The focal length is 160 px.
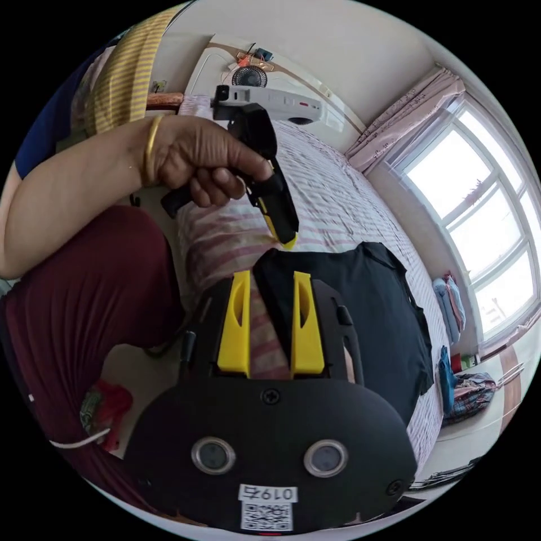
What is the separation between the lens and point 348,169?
157.9cm

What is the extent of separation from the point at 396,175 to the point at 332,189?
1.998m

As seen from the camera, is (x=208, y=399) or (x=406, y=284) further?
(x=406, y=284)

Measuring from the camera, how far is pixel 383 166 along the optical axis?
70.58 inches

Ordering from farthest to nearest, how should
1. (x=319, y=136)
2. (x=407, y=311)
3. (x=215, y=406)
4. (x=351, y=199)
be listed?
(x=319, y=136) > (x=351, y=199) > (x=407, y=311) > (x=215, y=406)

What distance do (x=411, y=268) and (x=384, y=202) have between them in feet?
4.610

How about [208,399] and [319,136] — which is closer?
[208,399]

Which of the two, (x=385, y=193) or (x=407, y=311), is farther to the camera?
(x=385, y=193)

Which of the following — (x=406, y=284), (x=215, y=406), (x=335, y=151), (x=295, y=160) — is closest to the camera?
(x=215, y=406)

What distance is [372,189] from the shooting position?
1829mm

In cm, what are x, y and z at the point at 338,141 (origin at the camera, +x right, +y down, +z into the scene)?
(97.3, -195.1, 171.9)

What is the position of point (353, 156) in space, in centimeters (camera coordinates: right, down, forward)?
(127.1, -182.2, 187.7)

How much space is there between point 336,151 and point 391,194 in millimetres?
1068

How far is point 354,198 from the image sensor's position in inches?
40.35

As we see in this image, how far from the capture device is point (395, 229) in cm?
133.0

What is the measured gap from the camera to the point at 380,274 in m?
0.512

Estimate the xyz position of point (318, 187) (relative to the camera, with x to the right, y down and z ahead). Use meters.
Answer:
(0.249, -0.463, 0.756)

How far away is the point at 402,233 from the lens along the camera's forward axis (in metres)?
1.498

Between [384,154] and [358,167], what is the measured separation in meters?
0.537

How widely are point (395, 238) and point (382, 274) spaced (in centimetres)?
101.0

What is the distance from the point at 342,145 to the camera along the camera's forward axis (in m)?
1.806

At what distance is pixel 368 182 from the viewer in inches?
76.22

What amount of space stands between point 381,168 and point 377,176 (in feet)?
0.467
